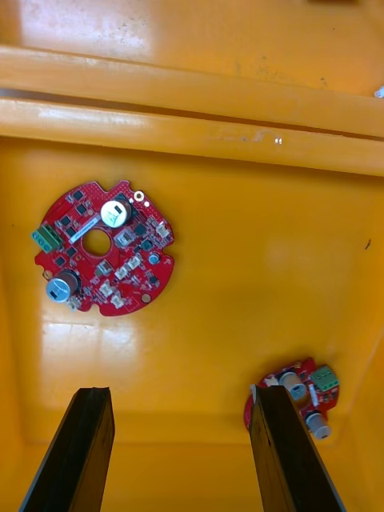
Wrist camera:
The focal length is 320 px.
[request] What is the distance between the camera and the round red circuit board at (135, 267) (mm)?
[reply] 208 mm
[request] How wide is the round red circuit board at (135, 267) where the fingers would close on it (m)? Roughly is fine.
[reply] 0.09 m
